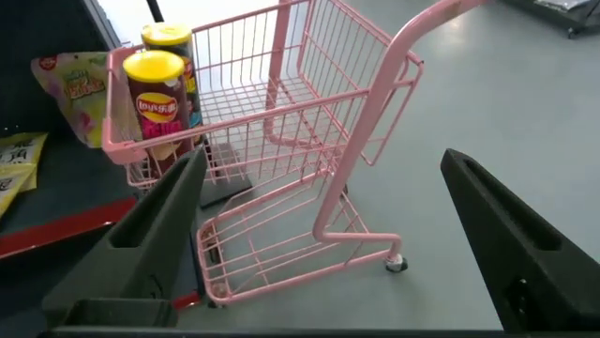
What's the distance from my viewpoint to the point at 283,308? I need it in centimeters. Answer: 98.5
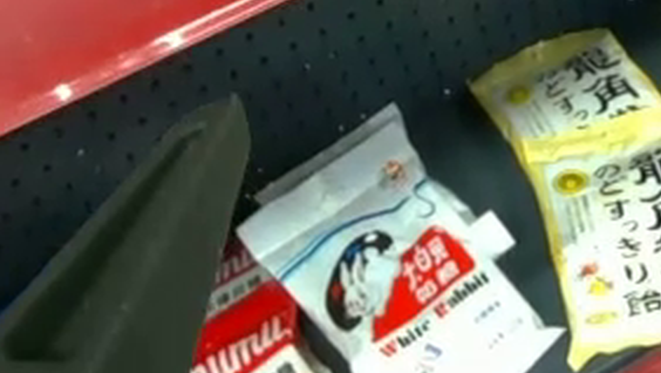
What's the distance from my viewpoint to the point at 526,238? I need it in centimeters. Answer: 55.5
